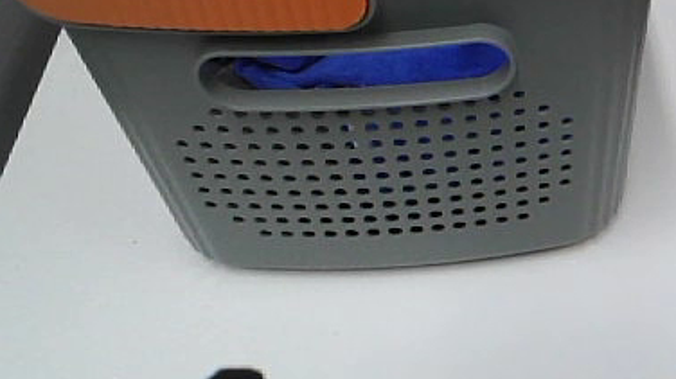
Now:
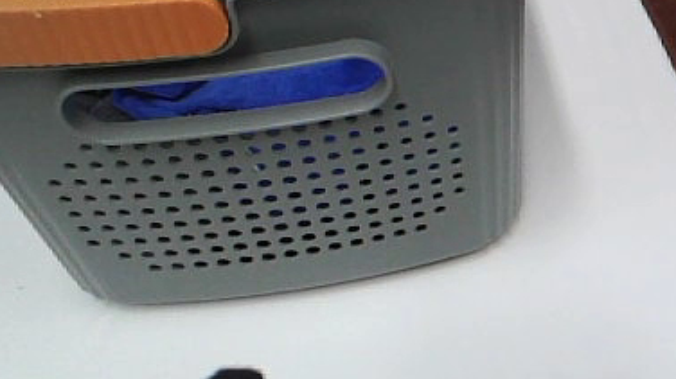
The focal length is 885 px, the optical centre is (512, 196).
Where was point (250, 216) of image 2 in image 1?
[361, 191]
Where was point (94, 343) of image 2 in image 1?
[200, 301]
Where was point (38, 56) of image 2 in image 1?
[184, 20]
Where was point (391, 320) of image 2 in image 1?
[485, 305]
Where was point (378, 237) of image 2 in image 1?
[480, 222]
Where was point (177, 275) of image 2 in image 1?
[284, 243]
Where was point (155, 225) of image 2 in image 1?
[271, 192]
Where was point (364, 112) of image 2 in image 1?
[482, 97]
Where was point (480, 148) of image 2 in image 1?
[591, 141]
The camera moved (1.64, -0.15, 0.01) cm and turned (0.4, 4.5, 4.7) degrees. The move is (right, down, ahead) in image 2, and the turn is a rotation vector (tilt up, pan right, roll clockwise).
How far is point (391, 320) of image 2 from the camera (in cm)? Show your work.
In image 1: (485, 305)
Lens distortion: small
Without the rotation = (485, 305) rotated by (-0.4, -4.5, -4.7) degrees = (424, 317)
Shift in x = 424 - 391 = 33 px
Pixels from centre = 424 - 512 = -88 px
Depth = (focal length * move right - pixels from centre * move ahead) / shift = (885 * 1.64 - (-88) * 0.01) / 33 = (1451.4 - (-0.88)) / 33 = 1452.28 / 33 = 44.0 cm
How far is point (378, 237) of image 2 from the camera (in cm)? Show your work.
In image 1: (480, 222)
Lens distortion: small
Without the rotation = (480, 222) rotated by (-0.4, -4.5, -4.7) degrees = (413, 234)
Shift in x = 413 - 378 = 35 px
Pixels from centre = 413 - 512 = -99 px
Depth = (focal length * move right - pixels from centre * move ahead) / shift = (885 * 1.64 - (-99) * 0.01) / 35 = (1451.4 - (-0.99)) / 35 = 1452.39 / 35 = 41.5 cm
